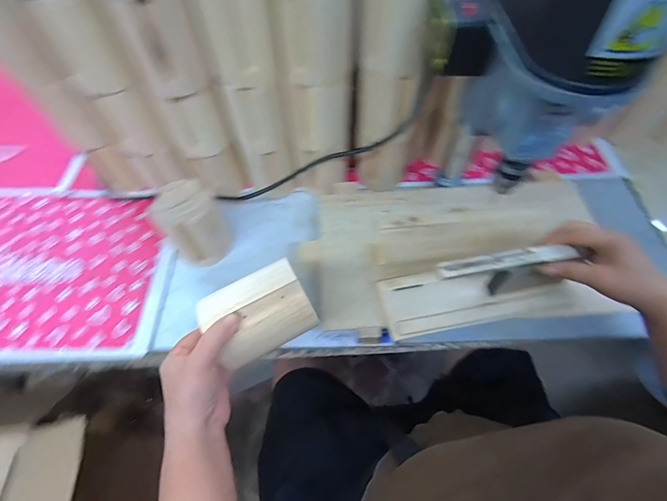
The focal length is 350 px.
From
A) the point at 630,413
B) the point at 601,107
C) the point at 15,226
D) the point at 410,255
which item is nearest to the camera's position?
the point at 601,107

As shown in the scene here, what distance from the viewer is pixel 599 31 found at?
0.653ft

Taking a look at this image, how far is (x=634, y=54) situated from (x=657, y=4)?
2.6 cm

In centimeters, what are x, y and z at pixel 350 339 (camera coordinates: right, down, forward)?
(2.1, 11.3, 44.0)

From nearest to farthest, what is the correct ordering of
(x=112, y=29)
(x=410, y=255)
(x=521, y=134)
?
(x=521, y=134)
(x=112, y=29)
(x=410, y=255)

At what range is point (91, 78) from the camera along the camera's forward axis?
1.270ft

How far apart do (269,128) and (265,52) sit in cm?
9.9

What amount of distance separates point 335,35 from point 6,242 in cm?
57.4

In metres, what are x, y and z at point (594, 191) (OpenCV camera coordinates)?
(0.438, -0.098, 0.581)

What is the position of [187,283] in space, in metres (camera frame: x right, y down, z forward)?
(-0.207, 0.047, 0.492)

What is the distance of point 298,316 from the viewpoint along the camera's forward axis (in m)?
0.33

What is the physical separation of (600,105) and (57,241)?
0.68 metres

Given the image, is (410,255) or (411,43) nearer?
(411,43)

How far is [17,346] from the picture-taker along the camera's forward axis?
44.3 centimetres

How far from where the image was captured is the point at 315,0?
329 mm

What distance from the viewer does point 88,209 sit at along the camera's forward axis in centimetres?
56.1

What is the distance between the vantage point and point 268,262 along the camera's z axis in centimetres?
49.9

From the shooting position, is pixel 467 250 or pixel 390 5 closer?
pixel 390 5

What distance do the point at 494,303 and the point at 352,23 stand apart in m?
0.36

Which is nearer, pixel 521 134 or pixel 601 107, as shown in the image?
pixel 601 107

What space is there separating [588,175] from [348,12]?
0.48 m

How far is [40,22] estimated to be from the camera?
13.23 inches

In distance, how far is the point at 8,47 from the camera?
0.38m
